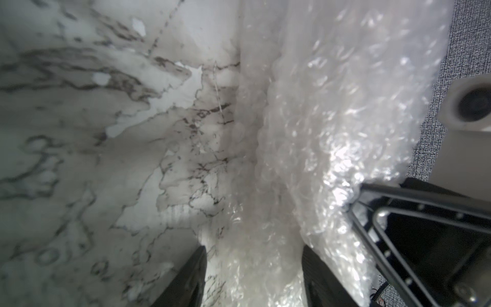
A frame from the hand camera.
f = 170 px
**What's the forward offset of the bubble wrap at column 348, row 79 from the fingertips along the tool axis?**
0.6 centimeters.

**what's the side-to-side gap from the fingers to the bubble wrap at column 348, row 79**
3.6 centimeters right.

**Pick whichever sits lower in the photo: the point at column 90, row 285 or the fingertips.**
The point at column 90, row 285.

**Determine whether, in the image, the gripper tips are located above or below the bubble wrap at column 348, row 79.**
Below.

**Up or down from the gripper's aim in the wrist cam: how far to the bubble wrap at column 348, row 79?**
8.3 centimeters up.

